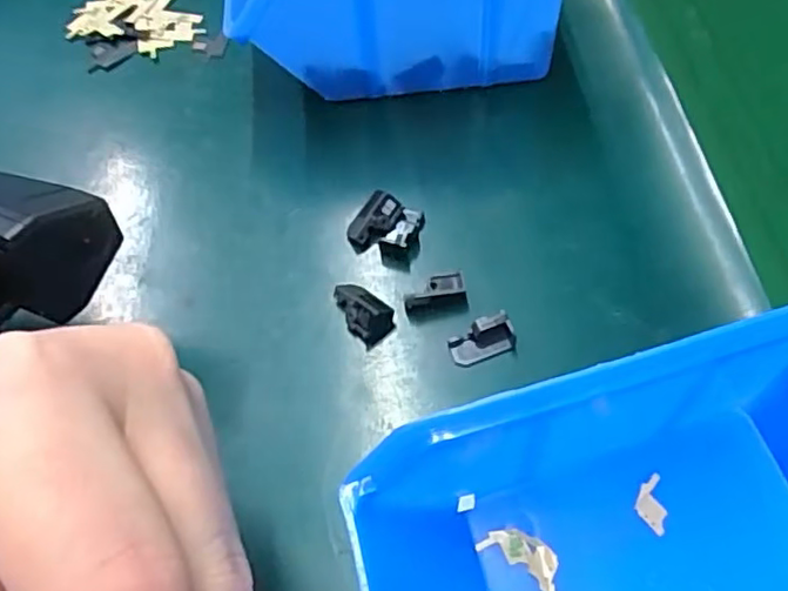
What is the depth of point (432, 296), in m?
0.235
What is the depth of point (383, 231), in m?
0.246
